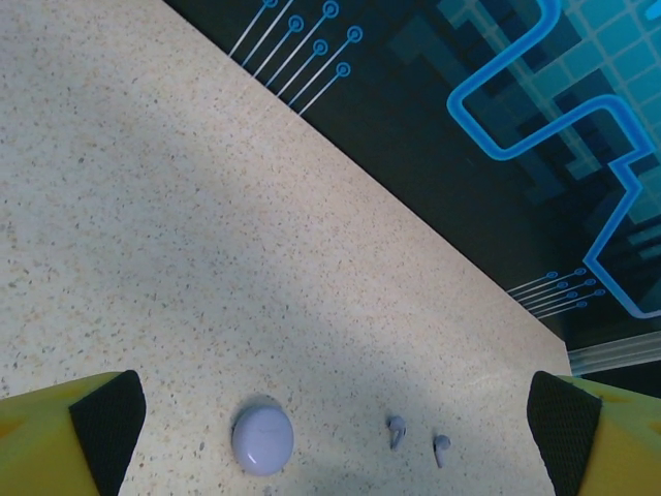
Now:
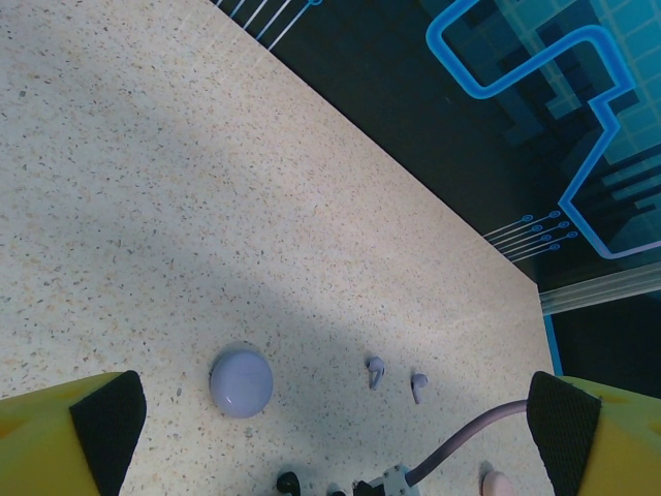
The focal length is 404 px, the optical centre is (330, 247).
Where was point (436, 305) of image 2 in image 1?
[459, 362]
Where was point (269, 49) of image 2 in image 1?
[299, 113]
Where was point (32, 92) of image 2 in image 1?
[89, 158]
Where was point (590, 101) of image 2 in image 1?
[610, 163]
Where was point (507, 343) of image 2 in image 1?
hidden
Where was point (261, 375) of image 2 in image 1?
[283, 432]
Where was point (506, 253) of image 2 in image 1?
[531, 309]
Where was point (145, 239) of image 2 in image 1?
[178, 293]
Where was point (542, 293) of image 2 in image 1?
[571, 352]
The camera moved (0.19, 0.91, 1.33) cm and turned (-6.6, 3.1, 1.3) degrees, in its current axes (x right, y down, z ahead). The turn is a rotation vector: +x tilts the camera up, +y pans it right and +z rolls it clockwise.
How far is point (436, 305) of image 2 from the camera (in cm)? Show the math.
In image 1: (459, 362)
Lens distortion: small
Without the rotation = (459, 362) rotated by (6.6, -3.1, -1.3) degrees = (434, 309)
Parallax in y = 309 - 305 = 4 px, too small to triangulate
Depth by eye: about 55.4 cm
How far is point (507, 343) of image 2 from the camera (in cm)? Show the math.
In image 1: hidden, so can't triangulate
Depth by eye: about 66.8 cm
